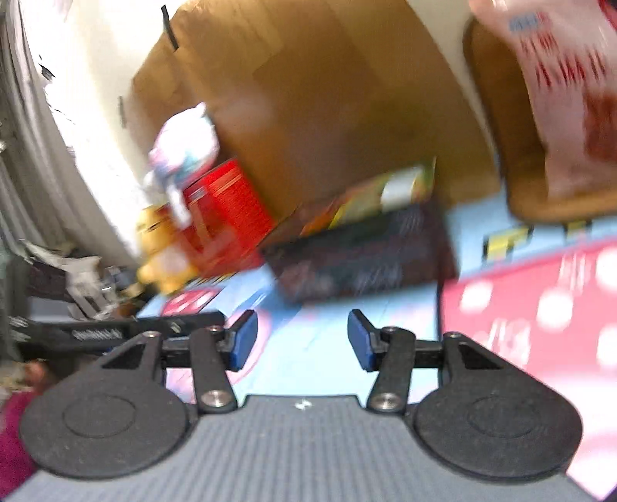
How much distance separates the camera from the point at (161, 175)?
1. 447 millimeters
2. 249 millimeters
1. 447 millimeters
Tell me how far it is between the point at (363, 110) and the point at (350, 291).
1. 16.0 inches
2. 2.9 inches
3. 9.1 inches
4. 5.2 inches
3. 9.1 inches
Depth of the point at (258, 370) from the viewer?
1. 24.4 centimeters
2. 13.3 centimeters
1. 24.4 centimeters
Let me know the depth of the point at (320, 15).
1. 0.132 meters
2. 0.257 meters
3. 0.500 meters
2. 0.257 meters
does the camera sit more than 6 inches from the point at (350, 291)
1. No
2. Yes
2. Yes
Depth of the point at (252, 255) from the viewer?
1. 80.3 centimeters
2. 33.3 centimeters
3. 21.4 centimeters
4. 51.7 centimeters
4. 51.7 centimeters
